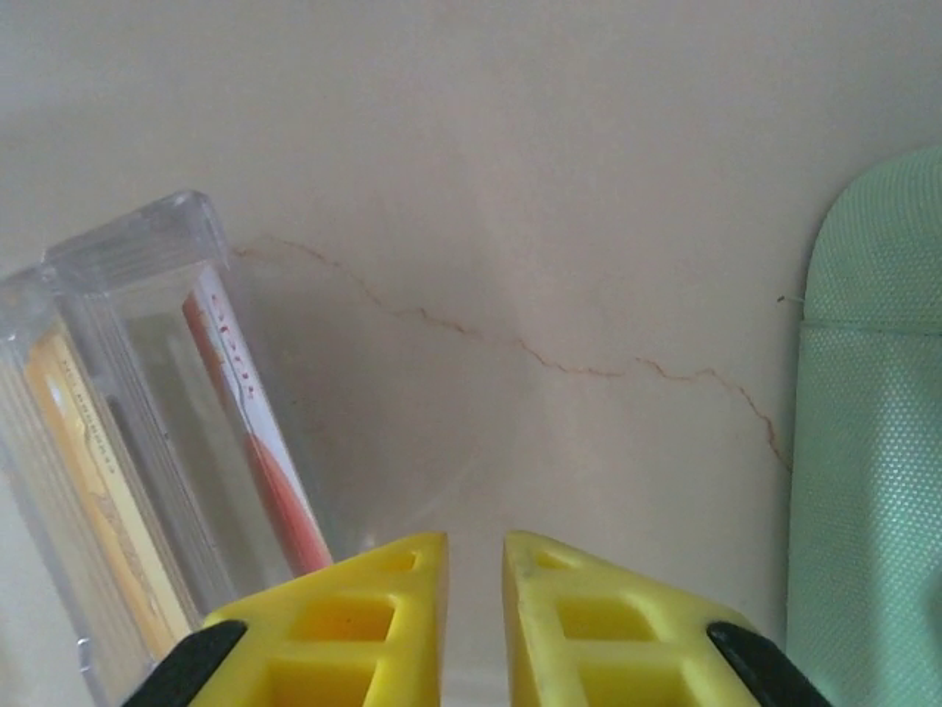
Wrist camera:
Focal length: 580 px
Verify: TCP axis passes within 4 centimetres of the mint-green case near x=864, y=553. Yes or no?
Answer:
no
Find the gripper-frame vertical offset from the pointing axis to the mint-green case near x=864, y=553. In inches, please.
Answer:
1.3 inches down
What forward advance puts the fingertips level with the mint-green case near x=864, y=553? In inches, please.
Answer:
1.4 inches
